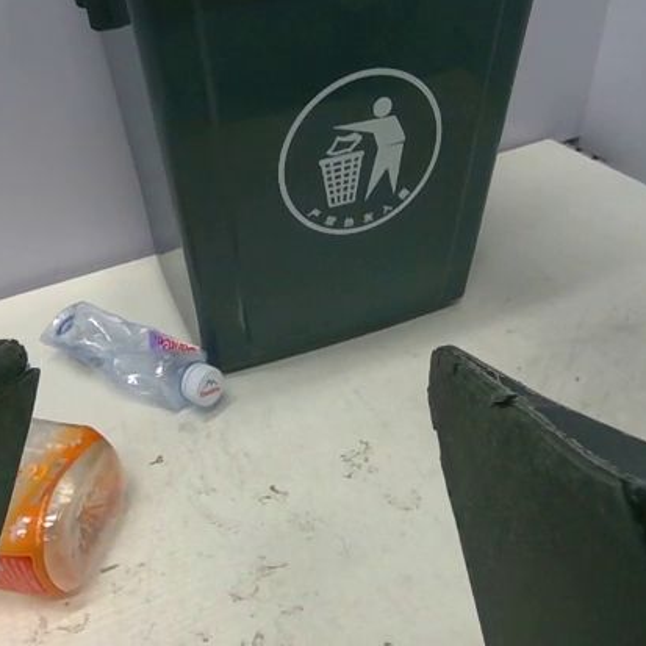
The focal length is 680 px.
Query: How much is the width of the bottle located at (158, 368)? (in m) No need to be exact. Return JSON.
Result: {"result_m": 0.06}
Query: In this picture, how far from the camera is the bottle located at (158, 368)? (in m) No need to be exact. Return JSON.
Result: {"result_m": 0.56}
